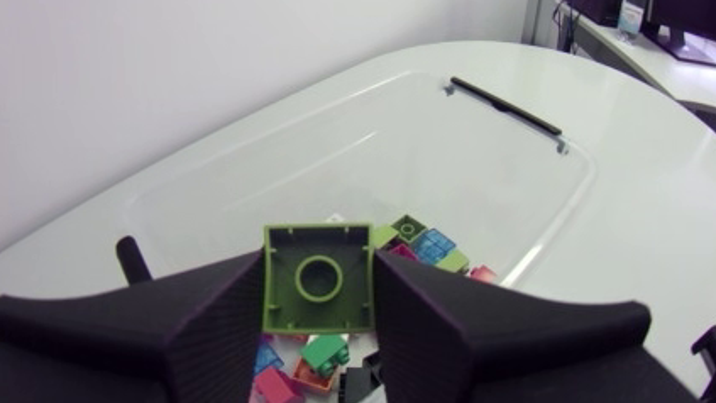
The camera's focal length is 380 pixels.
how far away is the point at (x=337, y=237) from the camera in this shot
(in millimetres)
About 108 millimetres.
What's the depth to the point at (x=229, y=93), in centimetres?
I'd say 56.5 centimetres.
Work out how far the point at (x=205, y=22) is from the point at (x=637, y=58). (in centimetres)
Close to 113.6 centimetres.
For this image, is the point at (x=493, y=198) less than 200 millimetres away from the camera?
Nope
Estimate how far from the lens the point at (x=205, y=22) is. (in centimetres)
47.0 centimetres from the camera.
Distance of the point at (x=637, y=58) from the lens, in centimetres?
About 85.9 centimetres from the camera.
